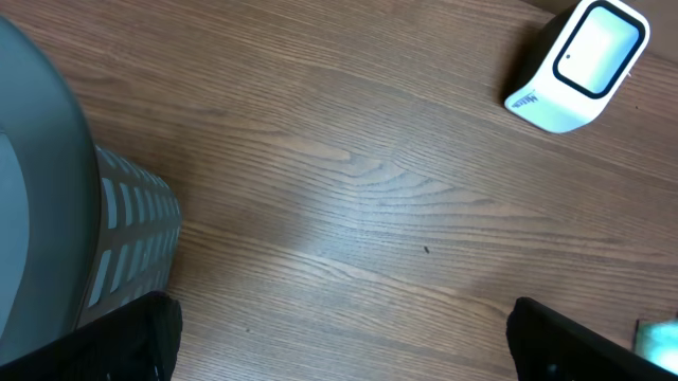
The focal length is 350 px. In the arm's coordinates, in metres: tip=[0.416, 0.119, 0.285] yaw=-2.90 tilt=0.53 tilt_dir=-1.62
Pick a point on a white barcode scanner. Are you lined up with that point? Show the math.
White barcode scanner: at (591, 41)
Where the gripper would land: (295, 234)
Error right in the image: about 0.301 m
Error up in the image: about 0.205 m
Image right, in the arm's axes = (cos(yaw), sin(yaw)) = (cos(-2.90), sin(-2.90)) = (-0.971, -0.239)
Image up, in the arm's axes = (-sin(yaw), cos(yaw)) = (0.239, -0.971)
Move = error right * image right + error up * image up = 0.301 * (-0.971, -0.239) + 0.205 * (0.239, -0.971) = (-0.243, -0.271) m
New position = tip + move = (0.416, 0.119) + (-0.243, -0.271) = (0.173, -0.152) m
Distance to move = sqrt((-0.243)^2 + (-0.271)^2) = 0.364 m
Lined up (within 0.02 m)? 0.364 >= 0.02, so no
